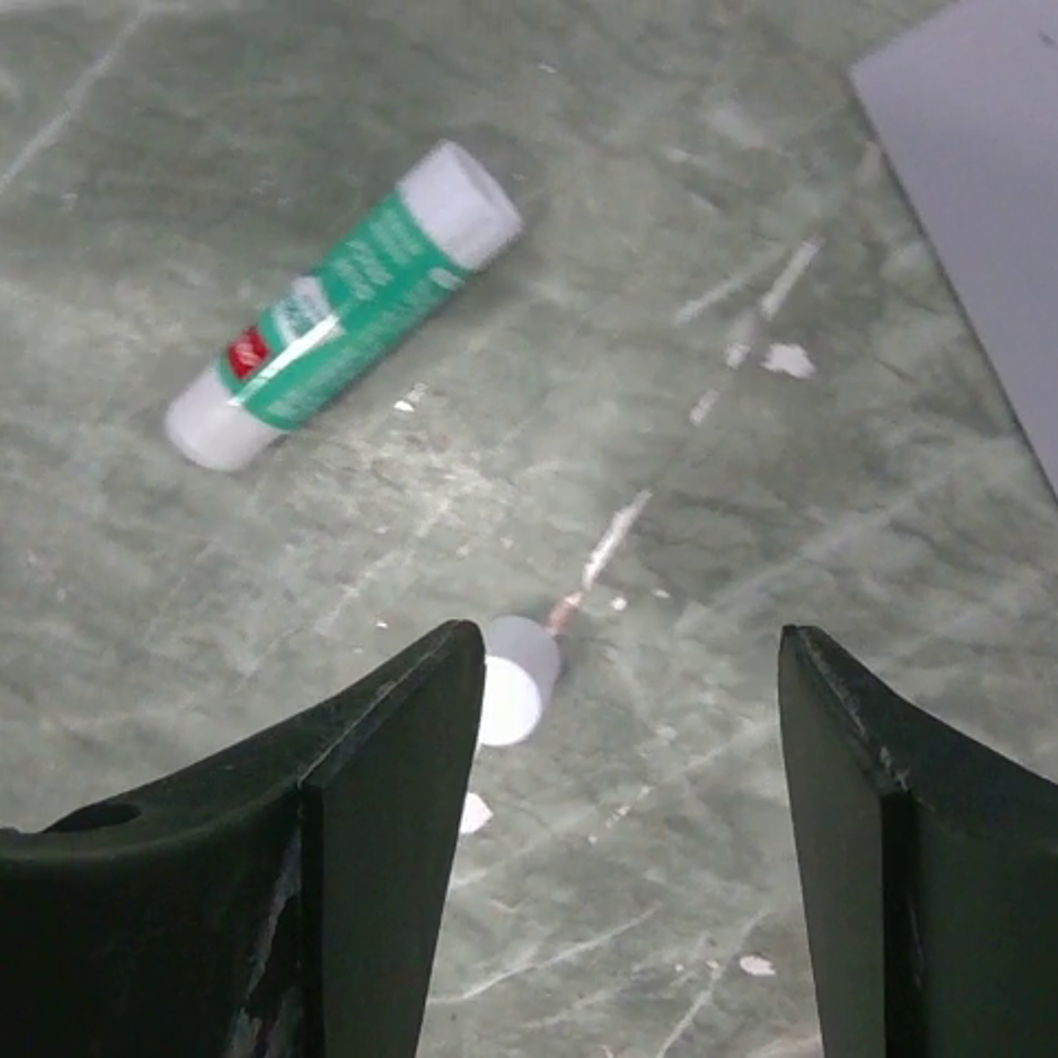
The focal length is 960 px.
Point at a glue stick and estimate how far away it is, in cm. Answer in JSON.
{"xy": [439, 230], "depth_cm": 16.3}
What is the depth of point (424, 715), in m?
0.113
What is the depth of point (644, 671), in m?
0.205
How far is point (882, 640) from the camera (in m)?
0.199
